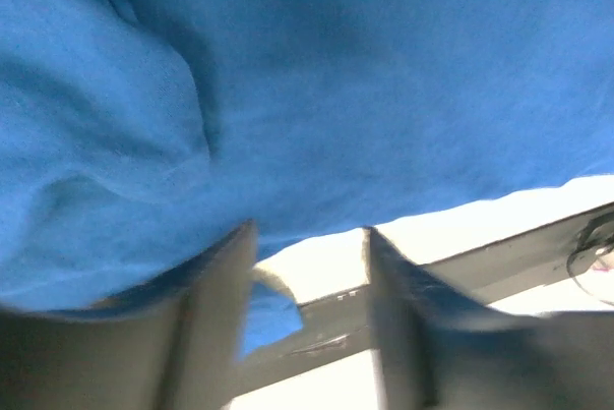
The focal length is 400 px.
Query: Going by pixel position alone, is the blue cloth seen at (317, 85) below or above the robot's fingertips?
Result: Above.
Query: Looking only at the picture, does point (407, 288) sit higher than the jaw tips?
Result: No.
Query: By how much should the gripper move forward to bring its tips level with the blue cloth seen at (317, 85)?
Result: Roughly 7.8 cm.
